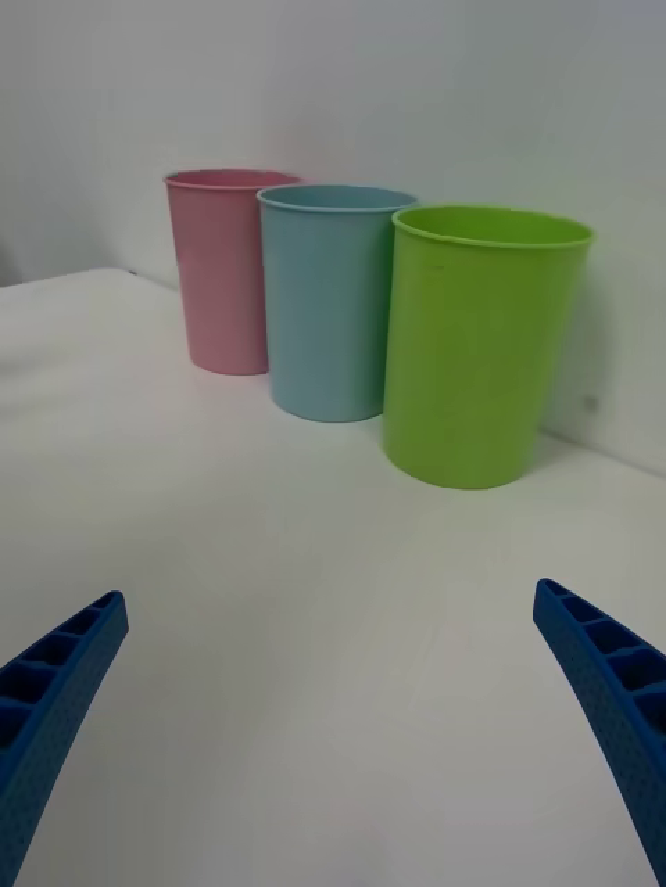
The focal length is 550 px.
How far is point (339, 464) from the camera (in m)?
0.53
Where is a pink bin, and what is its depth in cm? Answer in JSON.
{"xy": [224, 276], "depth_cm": 62.2}
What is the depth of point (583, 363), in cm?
54.7
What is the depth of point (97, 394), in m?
0.64
